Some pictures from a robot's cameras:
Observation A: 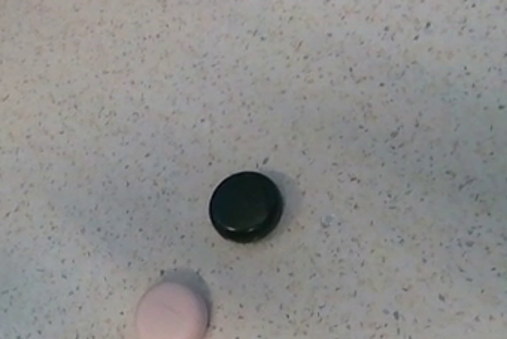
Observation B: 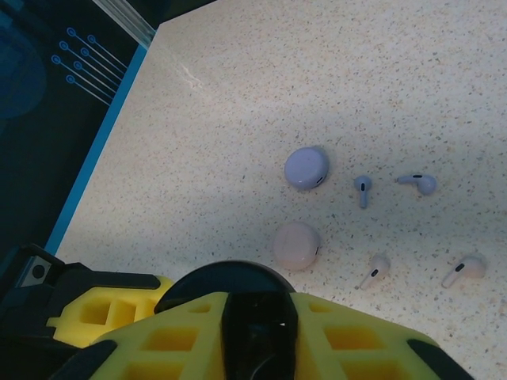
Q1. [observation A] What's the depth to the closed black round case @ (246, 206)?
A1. The camera is 37.8 centimetres from the closed black round case @ (246, 206).

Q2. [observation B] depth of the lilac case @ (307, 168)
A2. I'd say 33.7 centimetres.

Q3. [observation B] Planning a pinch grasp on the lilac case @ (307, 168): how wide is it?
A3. 5.1 centimetres, roughly.

